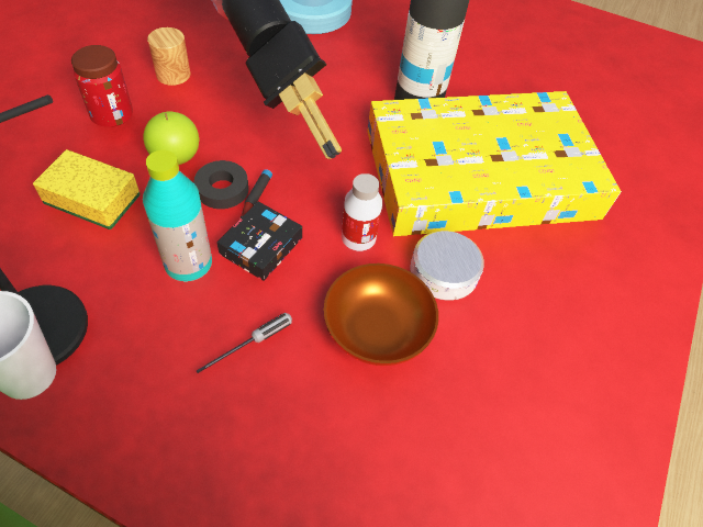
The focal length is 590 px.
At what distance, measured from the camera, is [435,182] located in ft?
2.455

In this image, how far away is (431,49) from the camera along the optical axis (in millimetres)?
804

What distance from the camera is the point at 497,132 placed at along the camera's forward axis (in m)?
0.811

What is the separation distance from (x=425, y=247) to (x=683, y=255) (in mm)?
352

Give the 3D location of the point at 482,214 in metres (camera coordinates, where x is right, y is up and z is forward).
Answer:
(0.167, 0.062, 0.758)

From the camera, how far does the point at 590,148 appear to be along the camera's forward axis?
0.805m

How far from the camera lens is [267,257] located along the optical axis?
2.300ft

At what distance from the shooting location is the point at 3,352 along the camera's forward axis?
0.527m

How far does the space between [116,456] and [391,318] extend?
12.82 inches

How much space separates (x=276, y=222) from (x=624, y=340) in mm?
438

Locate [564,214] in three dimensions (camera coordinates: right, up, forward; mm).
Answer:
(279, 64, 786)

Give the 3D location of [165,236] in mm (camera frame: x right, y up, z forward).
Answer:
(-201, 29, 633)

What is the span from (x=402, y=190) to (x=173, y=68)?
0.413 metres

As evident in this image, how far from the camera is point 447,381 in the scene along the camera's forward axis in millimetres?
656

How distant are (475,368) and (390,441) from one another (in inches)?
5.16

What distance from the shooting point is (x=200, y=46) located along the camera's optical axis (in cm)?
96.4

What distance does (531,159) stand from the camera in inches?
30.89

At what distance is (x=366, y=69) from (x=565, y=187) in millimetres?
385
